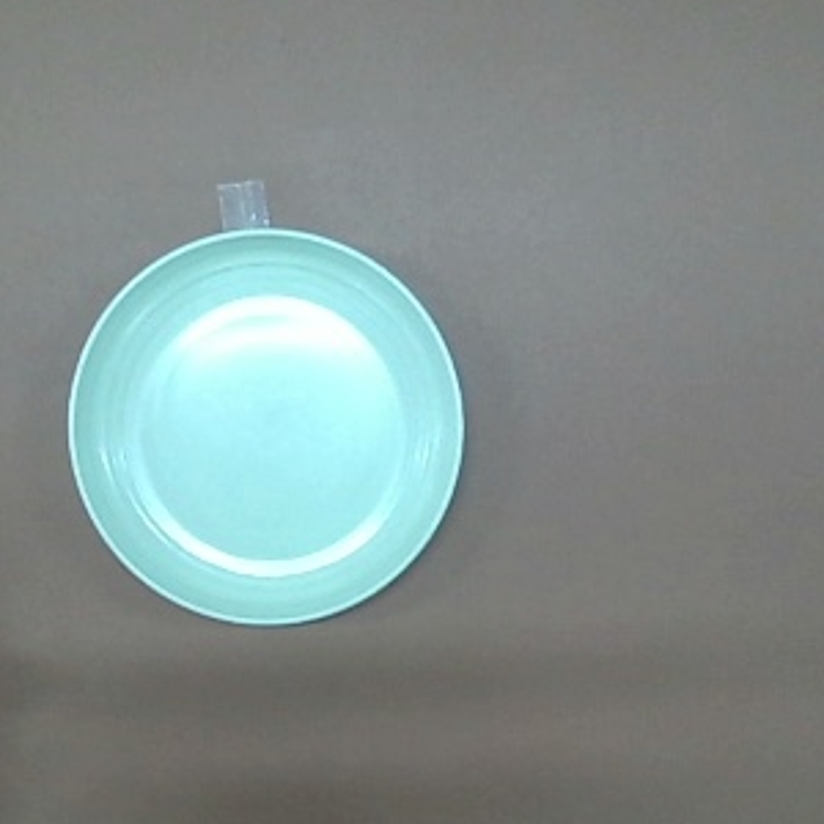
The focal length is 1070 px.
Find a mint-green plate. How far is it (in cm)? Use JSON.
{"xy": [267, 427], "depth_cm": 55.1}
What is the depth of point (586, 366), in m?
0.55
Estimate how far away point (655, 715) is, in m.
0.57
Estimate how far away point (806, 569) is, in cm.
55.7
